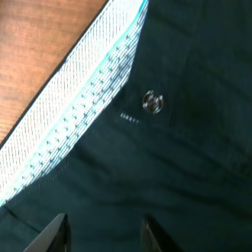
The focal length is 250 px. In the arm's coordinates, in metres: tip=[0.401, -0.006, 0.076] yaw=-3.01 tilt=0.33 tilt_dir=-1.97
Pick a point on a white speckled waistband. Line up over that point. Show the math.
White speckled waistband: at (69, 129)
Where the gripper would land: (85, 163)
Gap right in the picture ≈ -0.011 m
Gap up in the picture ≈ 0.025 m
Picture right, in the arm's axes = (cos(yaw), sin(yaw)) = (cos(-3.01), sin(-3.01)) = (-0.991, -0.131)
Picture up, in the arm's axes = (-sin(yaw), cos(yaw)) = (0.131, -0.991)
Move = gap right × picture right + gap up × picture up = -0.011 × (-0.991, -0.131) + 0.025 × (0.131, -0.991) = (0.014, -0.023) m
New position = tip + move = (0.401, -0.006) + (0.014, -0.023) = (0.415, -0.029) m
Distance to move = √(0.014² + (-0.023)²) = 0.027 m
Lined up already (within 0.02 m)? 0.027 ≥ 0.02, so no
